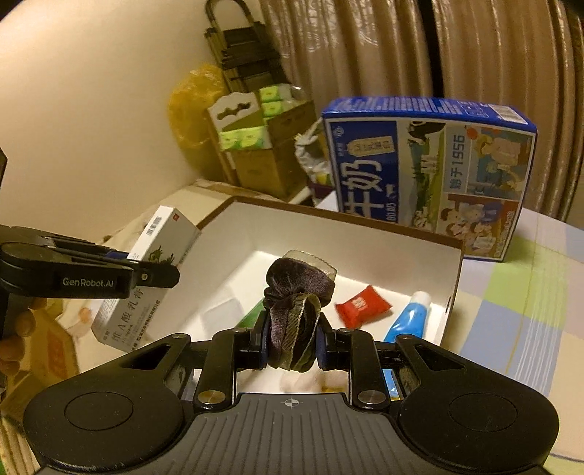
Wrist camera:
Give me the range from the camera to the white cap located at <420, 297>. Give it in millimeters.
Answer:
316mm.
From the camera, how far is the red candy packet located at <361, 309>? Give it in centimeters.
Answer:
33.0cm.
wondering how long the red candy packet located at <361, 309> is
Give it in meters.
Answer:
0.059m.
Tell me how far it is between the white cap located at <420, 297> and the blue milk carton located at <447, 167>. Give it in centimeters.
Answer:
16.8cm.
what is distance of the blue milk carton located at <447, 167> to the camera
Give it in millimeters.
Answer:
292mm.
